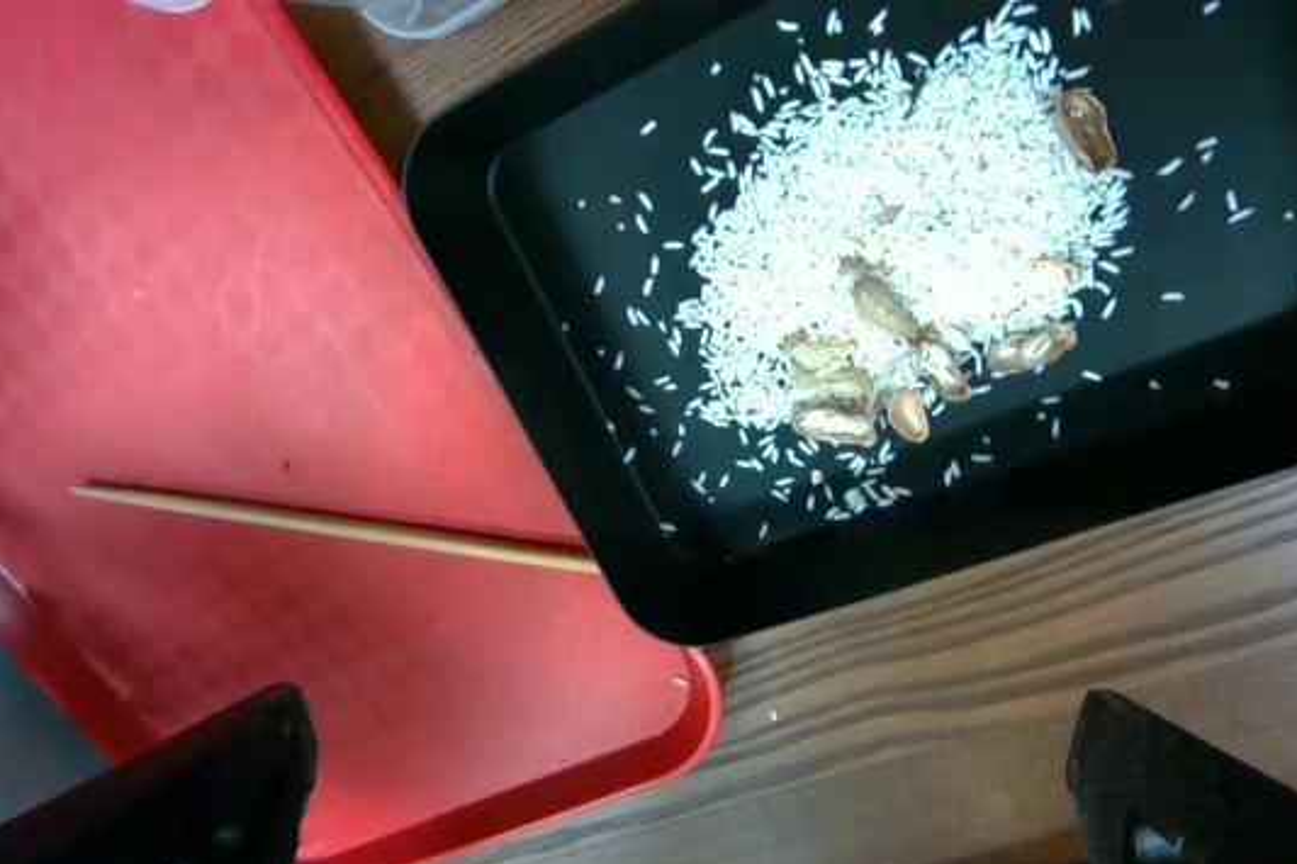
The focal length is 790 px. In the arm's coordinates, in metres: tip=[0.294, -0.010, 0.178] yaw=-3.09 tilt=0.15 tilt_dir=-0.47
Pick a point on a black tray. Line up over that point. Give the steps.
Black tray: at (1259, 74)
Going straight down, the gripper lands at: (766, 351)
Offset right in the image ≈ 0.135 m
Offset up in the image ≈ 0.084 m
Image right, in the arm's axes = (cos(yaw), sin(yaw)) = (cos(-3.09), sin(-3.09)) = (-0.999, -0.052)
Image up, in the arm's axes = (-sin(yaw), cos(yaw)) = (0.052, -0.999)
Move = offset right × image right + offset up × image up = 0.135 × (-0.999, -0.052) + 0.084 × (0.052, -0.999) = (-0.130, -0.091) m
Goal = tip + move = (0.294, -0.010) + (-0.130, -0.091) = (0.164, -0.101) m
Length of the move = √((-0.130)² + (-0.091)²) = 0.159 m
Lined up before moving (within 0.02 m)? 0.159 ≥ 0.02, so no
